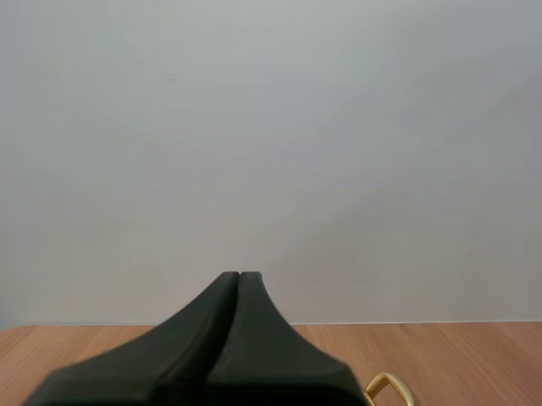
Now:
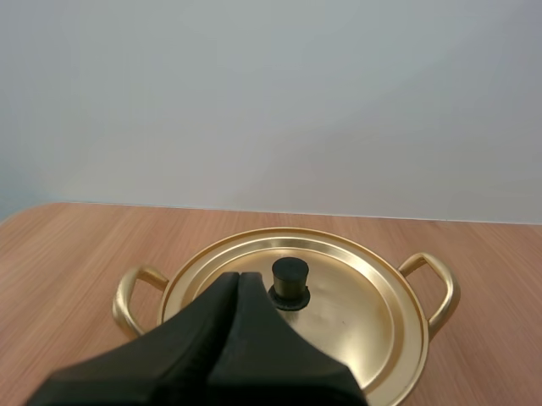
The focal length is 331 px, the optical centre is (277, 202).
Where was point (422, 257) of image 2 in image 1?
[385, 377]
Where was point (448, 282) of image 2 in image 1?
[409, 402]
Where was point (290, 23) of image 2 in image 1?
[256, 157]
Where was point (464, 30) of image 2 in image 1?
[402, 159]
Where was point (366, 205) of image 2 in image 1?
[338, 311]
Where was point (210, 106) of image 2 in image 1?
[186, 227]
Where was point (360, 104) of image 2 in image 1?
[322, 220]
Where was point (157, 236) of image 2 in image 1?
hidden
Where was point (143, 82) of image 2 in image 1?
[125, 207]
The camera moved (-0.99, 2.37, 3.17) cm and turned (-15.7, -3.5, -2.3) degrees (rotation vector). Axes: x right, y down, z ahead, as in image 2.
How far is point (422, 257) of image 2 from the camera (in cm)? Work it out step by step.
Match in image 1: (385, 377)
Lens distortion: small
With the camera's turn undone = (385, 377) rotated by (15.7, 3.5, 2.3) degrees = (391, 280)
Shift in x = 391 − 422 = -31 px
Pixels from centre = 391 − 277 = 114 px
Depth = (focal length × move right − pixels from centre × move ahead) / shift = (331 × (-0.99) − 114 × 3.17) / (-31) = (-327.69 − 361.38) / (-31) = -689.07 / (-31) = 22.2 cm
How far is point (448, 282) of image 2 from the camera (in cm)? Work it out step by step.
Match in image 1: (409, 402)
Lens distortion: small
With the camera's turn undone = (409, 402) rotated by (15.7, 3.5, 2.3) degrees = (410, 301)
Shift in x = 410 − 448 = -38 px
Pixels from centre = 410 − 277 = 133 px
Depth = (focal length × move right − pixels from centre × move ahead) / shift = (331 × (-0.99) − 133 × 3.17) / (-38) = (-327.69 − 421.61) / (-38) = -749.3 / (-38) = 19.7 cm
